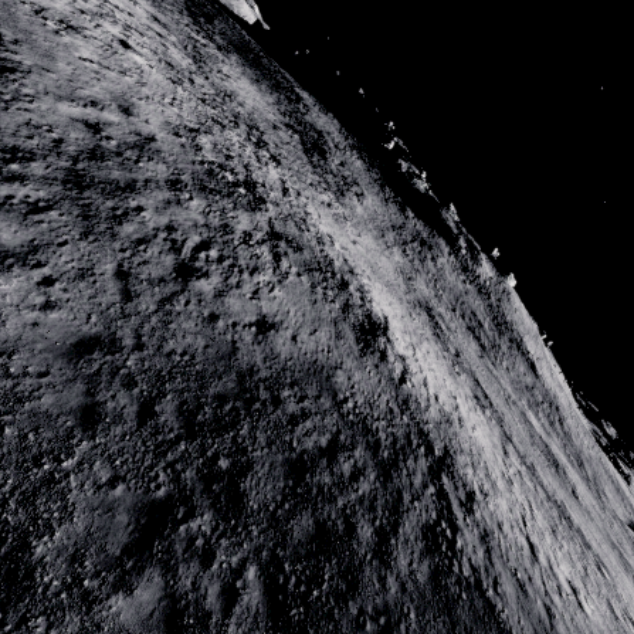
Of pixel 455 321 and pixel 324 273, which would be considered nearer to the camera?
pixel 324 273

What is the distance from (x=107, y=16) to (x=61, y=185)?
57.9 feet

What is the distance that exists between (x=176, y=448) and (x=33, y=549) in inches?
129

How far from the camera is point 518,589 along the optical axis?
14675 mm

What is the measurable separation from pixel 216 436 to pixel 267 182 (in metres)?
21.2

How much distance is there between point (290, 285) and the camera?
19.6m

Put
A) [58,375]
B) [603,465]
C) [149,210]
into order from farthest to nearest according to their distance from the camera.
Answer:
[603,465] > [149,210] > [58,375]

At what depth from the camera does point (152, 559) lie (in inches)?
301

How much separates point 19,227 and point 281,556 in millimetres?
9577

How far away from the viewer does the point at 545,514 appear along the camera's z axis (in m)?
25.0

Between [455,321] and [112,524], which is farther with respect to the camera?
[455,321]

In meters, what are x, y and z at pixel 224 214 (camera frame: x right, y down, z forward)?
(-3.72, -4.07, 19.57)

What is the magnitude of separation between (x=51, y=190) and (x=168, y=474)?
8474 mm

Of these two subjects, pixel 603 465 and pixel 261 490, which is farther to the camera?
pixel 603 465

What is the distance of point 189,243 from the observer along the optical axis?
52.3 ft

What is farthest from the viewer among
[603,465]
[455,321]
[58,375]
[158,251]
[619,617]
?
[603,465]

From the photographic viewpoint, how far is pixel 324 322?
63.8ft

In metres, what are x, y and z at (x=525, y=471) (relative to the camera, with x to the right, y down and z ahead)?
(14.56, 10.78, 29.74)

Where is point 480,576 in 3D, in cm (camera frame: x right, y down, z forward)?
(532, 844, 1356)

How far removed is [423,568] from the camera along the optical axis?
11985 millimetres

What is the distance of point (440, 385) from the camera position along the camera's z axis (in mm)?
27290

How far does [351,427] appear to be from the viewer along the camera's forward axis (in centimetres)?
1477

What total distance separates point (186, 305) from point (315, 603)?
338 inches
